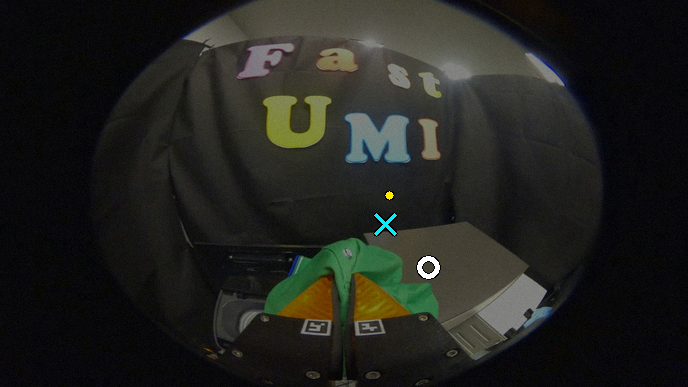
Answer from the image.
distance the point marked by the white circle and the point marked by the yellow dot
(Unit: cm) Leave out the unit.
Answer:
73.0
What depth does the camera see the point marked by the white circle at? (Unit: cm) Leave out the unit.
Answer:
30.5
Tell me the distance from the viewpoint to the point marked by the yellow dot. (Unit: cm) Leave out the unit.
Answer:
100.5
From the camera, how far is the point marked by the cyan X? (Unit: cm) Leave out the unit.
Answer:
104.2
